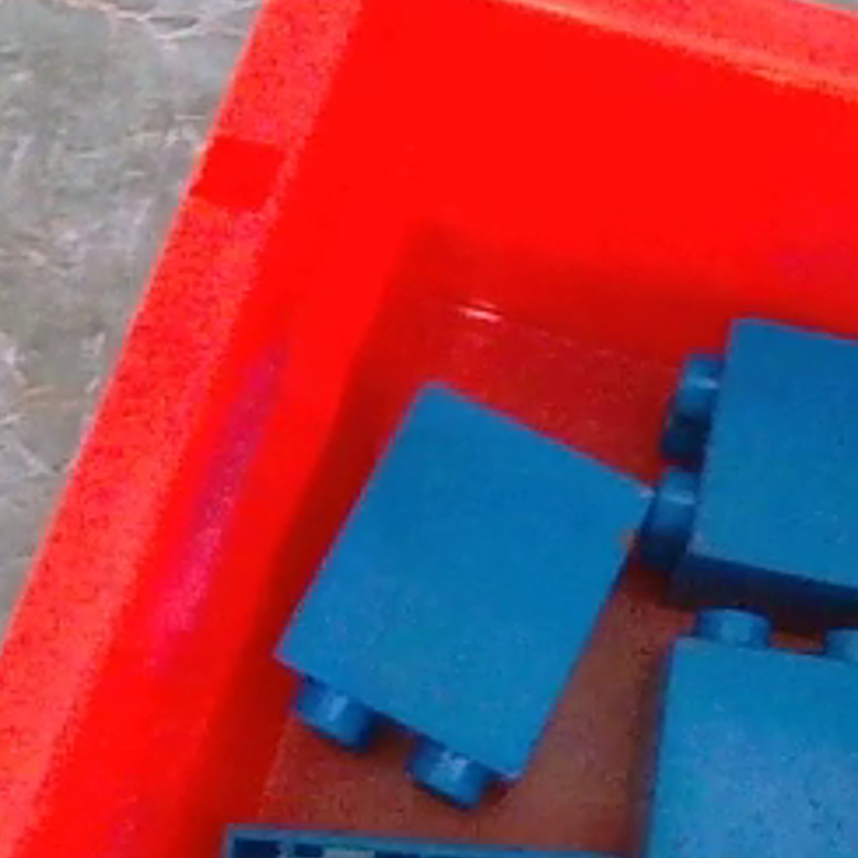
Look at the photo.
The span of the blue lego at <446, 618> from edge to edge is 3.2 cm.
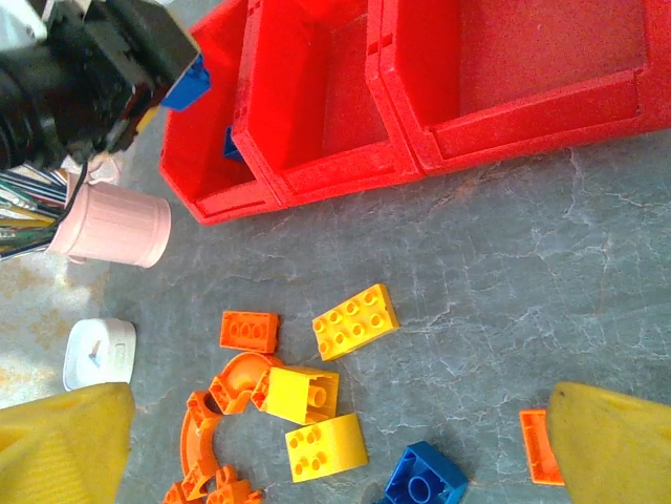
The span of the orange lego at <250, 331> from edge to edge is 3.2 cm.
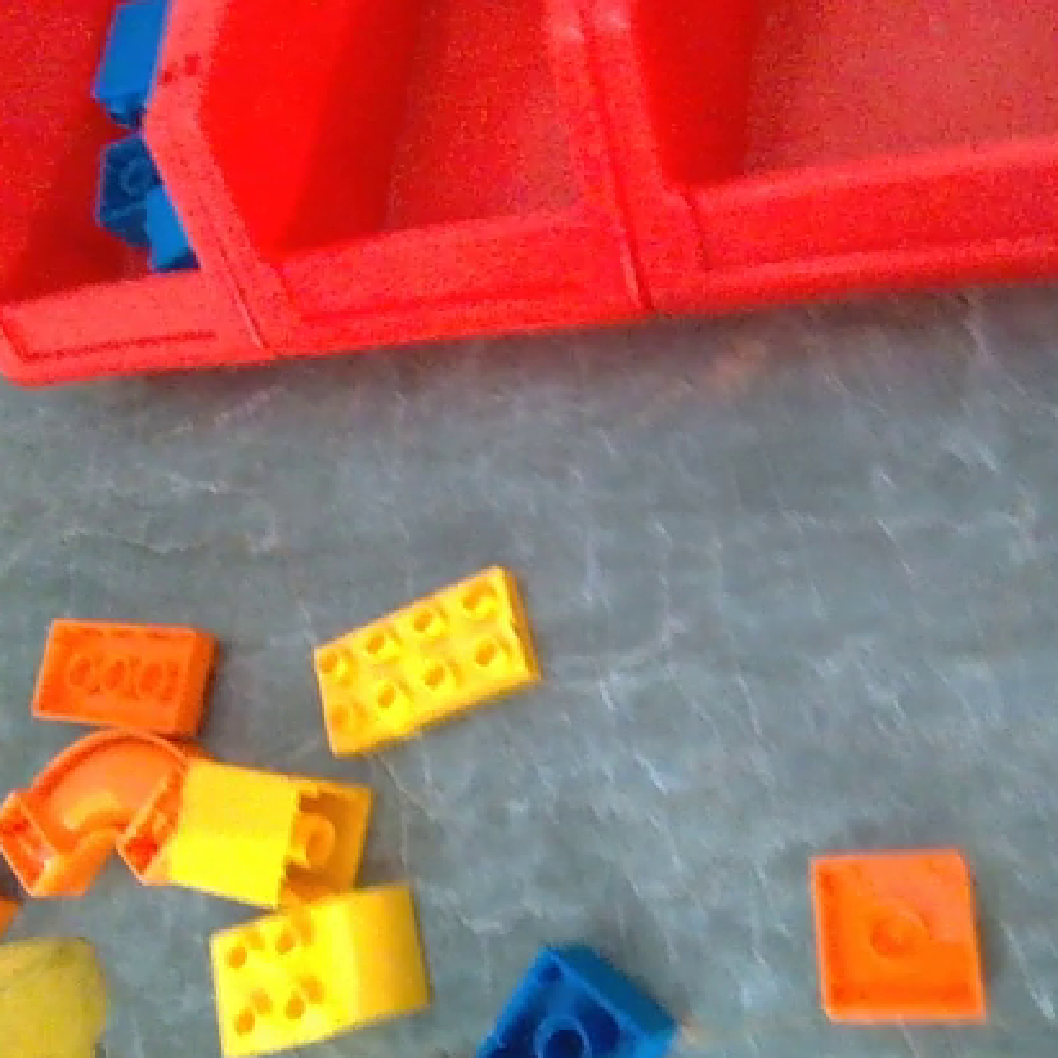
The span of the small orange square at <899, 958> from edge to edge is 3.2 cm.
